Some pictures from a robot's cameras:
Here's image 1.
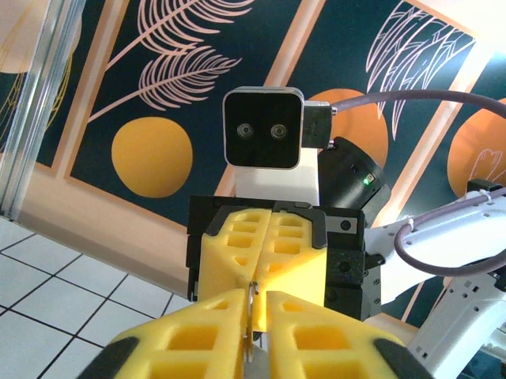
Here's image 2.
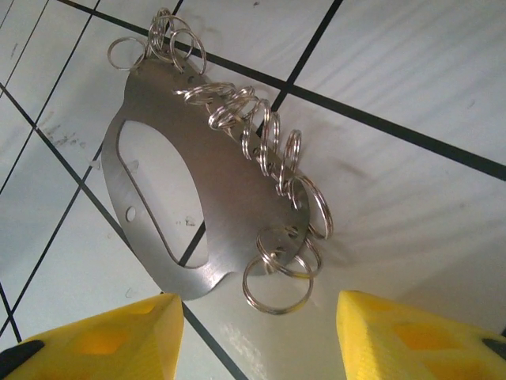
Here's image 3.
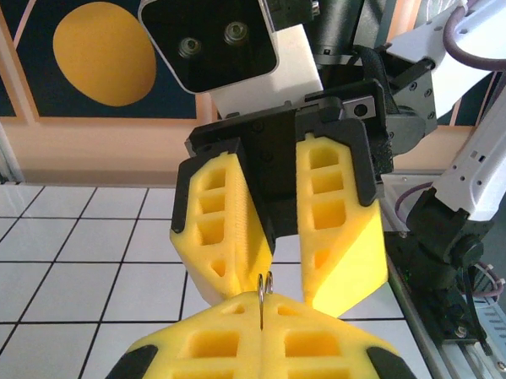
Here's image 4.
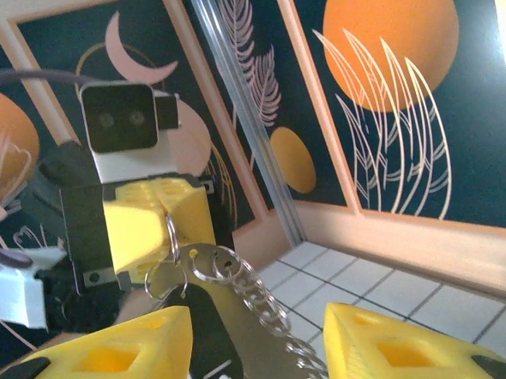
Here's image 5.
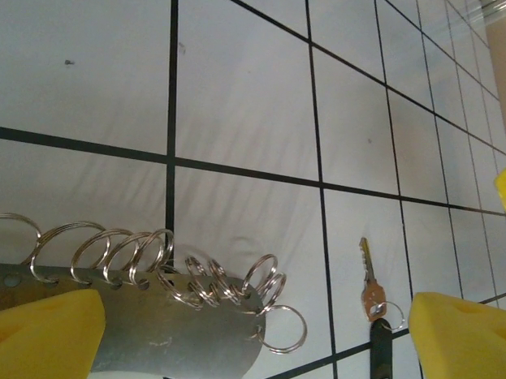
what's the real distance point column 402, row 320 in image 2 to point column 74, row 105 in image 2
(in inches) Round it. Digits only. 9
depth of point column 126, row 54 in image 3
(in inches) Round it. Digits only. 23
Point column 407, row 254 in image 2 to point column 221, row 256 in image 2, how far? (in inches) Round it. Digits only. 3
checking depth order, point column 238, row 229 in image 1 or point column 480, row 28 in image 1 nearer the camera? point column 238, row 229 in image 1
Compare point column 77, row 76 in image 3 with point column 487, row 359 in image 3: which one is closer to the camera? point column 487, row 359 in image 3
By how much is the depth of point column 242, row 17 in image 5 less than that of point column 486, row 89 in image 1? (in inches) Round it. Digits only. 18
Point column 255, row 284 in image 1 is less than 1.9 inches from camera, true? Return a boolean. false
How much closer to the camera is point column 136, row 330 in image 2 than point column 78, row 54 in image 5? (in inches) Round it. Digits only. 2
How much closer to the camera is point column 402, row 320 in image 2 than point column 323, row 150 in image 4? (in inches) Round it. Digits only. 26
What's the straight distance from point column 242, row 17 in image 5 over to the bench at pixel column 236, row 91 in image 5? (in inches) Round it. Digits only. 2
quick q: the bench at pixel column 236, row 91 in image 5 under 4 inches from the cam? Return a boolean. false
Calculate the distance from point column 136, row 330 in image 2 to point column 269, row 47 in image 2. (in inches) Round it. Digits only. 5
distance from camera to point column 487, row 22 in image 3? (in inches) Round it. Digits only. 10
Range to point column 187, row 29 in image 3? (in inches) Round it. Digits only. 5
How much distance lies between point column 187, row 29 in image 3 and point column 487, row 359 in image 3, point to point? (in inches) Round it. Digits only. 20
